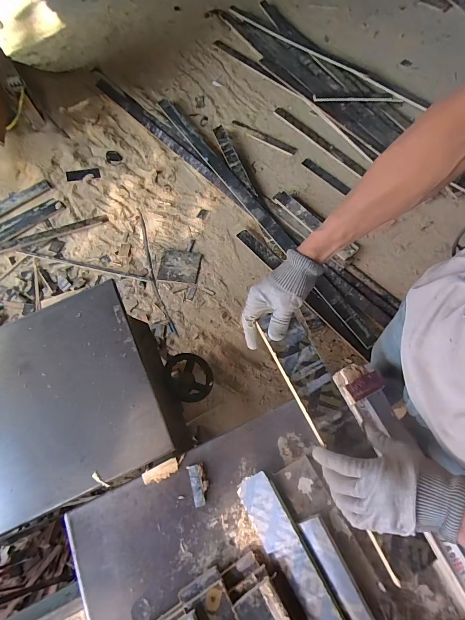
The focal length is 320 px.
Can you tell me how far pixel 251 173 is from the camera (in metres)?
1.798

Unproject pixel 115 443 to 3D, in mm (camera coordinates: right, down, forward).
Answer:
(-210, 240, 584)

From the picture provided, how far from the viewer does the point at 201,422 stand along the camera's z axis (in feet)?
3.663

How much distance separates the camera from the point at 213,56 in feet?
7.319

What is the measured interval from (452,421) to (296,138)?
1.933 metres

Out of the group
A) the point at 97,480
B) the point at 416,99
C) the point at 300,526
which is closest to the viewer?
the point at 300,526

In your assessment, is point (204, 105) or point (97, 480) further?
point (204, 105)

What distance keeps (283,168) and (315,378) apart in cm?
161.2

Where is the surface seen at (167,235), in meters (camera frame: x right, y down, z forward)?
(-0.333, -0.381, 1.648)

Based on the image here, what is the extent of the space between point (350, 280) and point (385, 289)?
172 millimetres

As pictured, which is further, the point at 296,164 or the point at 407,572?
the point at 296,164

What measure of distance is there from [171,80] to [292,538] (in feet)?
8.021

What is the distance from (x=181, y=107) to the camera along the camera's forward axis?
198.8 centimetres

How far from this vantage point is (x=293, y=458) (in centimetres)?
55.8

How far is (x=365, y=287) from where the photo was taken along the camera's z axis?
1499mm

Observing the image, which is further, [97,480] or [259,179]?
[259,179]

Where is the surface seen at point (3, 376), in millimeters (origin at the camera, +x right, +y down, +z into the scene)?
(-446, 129, 632)

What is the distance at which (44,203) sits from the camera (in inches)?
66.75

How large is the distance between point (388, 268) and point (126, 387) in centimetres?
135.6

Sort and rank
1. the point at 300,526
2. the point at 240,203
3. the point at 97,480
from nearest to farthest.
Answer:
the point at 300,526 < the point at 97,480 < the point at 240,203

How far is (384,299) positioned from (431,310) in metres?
1.141

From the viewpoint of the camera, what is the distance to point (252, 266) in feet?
5.205

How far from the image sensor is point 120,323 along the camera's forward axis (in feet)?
2.217
